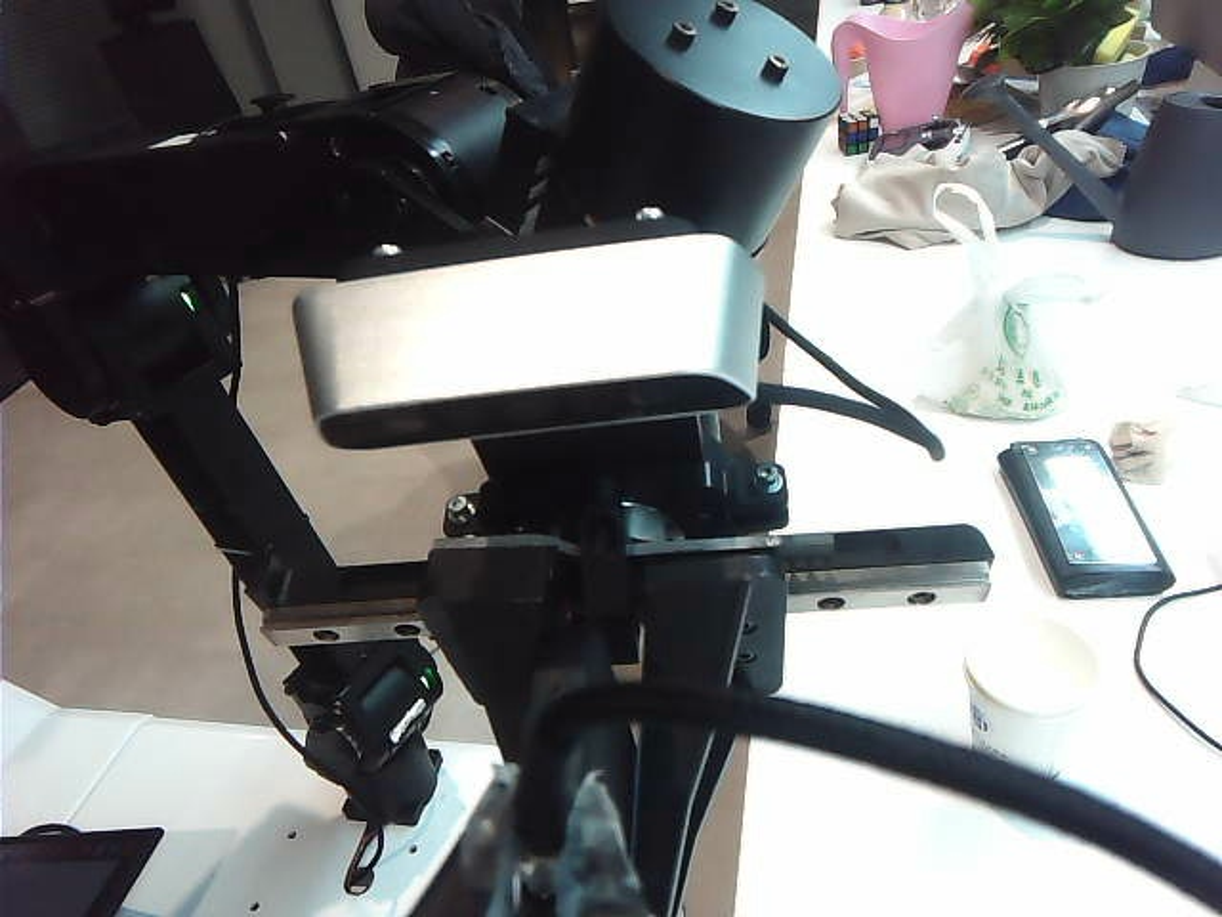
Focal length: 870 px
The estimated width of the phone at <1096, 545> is nine centimetres.
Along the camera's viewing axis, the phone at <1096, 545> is sixty-eight centimetres out.
